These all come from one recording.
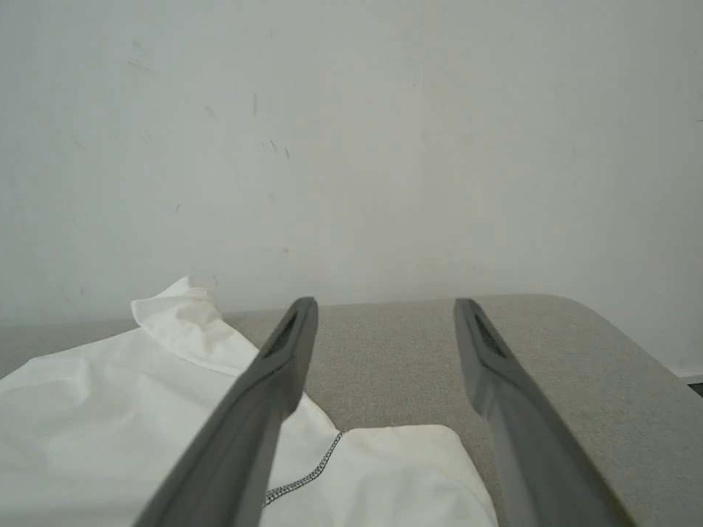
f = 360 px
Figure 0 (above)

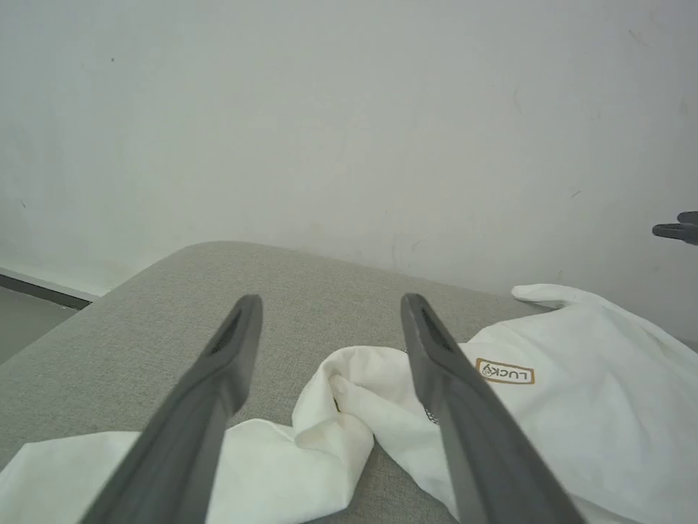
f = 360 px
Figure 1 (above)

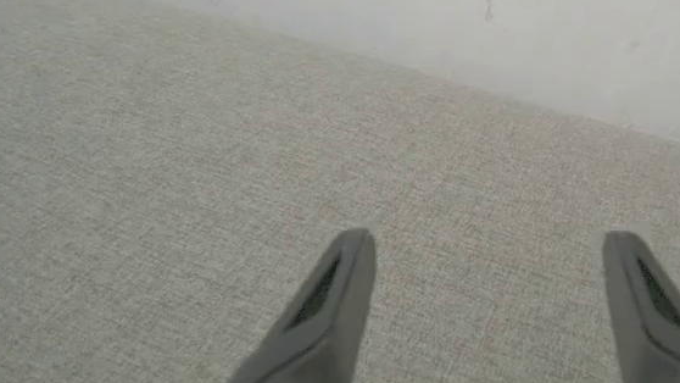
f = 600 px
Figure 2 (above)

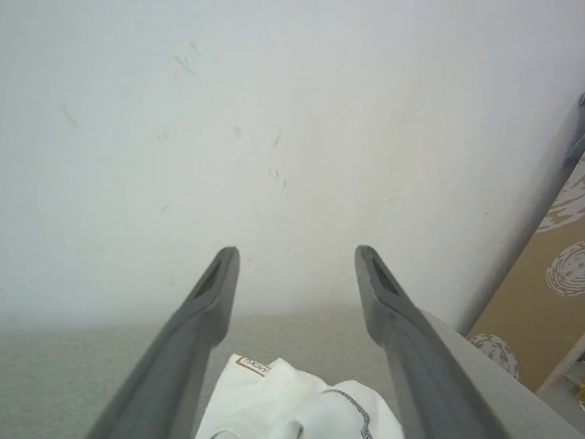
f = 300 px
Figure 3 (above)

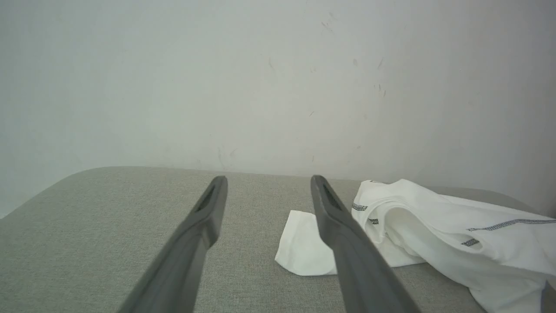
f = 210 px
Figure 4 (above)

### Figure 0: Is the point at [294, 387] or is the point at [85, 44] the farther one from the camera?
The point at [85, 44]

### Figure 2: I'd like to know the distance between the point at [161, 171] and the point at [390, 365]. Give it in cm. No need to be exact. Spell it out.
Twelve centimetres

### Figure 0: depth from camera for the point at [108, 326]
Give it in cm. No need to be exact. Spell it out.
Forty-nine centimetres

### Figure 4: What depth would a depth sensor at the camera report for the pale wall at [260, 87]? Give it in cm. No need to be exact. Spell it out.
Fifty-two centimetres

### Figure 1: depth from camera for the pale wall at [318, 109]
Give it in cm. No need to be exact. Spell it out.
Fifty-three centimetres

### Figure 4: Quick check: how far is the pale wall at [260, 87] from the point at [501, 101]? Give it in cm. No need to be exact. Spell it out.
Sixty-eight centimetres

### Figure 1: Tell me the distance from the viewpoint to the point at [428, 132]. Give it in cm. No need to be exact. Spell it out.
Fifty-one centimetres

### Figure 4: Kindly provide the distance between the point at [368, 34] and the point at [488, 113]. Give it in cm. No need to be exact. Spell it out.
Forty-four centimetres

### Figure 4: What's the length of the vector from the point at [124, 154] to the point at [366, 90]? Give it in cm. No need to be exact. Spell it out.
Sixty-six centimetres

